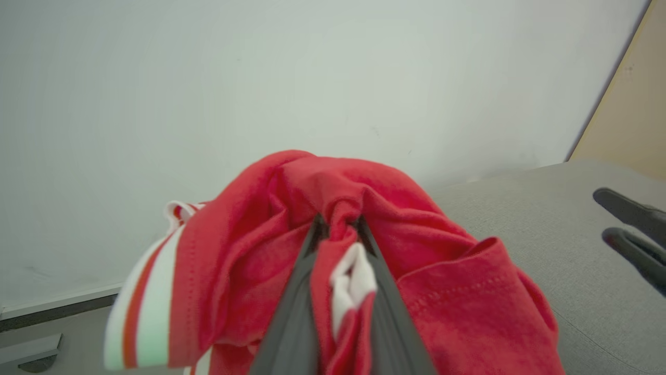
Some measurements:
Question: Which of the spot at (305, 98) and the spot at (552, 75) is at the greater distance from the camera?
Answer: The spot at (552, 75) is further.

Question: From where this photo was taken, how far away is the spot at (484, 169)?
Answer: Depth: 114.8 centimetres.

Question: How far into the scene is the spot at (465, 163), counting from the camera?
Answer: Approximately 106.4 centimetres.

